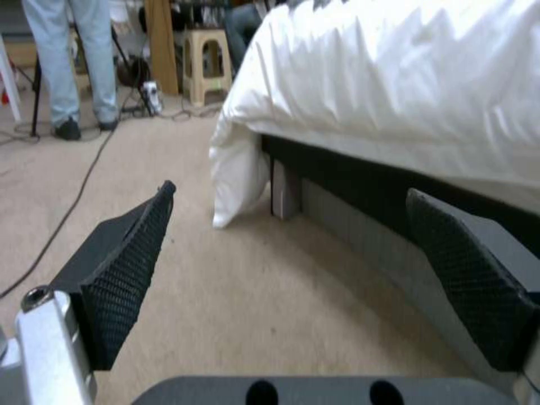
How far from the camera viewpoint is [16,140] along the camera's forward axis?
155.8cm

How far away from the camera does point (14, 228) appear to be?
93.1 centimetres

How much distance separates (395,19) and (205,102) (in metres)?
1.91

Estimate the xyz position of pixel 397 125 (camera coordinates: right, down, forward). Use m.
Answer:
(0.210, -0.099, 0.465)

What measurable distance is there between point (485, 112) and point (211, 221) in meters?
0.80

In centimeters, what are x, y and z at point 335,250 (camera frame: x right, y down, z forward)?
(19.2, 10.7, 84.9)

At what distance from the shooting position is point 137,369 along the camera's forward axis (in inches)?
22.17

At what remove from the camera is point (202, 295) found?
71.7 cm

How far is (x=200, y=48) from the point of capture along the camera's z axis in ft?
6.53

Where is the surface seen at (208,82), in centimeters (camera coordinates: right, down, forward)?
(-49.4, -70.1, 210.7)

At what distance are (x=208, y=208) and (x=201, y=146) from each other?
0.56 meters

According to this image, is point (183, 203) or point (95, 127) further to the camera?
point (95, 127)

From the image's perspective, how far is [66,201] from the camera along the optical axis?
1075 mm

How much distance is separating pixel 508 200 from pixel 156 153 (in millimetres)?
1429

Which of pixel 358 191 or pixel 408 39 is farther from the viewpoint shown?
pixel 358 191

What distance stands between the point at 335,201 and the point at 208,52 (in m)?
1.66

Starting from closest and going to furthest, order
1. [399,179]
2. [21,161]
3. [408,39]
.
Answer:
1. [408,39]
2. [399,179]
3. [21,161]

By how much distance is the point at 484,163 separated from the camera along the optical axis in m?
0.39

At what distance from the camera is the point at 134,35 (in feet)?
9.22

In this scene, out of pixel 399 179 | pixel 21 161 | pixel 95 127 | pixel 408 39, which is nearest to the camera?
pixel 408 39

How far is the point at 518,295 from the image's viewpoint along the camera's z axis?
71 millimetres

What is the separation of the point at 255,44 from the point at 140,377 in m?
0.66

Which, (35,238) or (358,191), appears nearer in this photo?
(358,191)
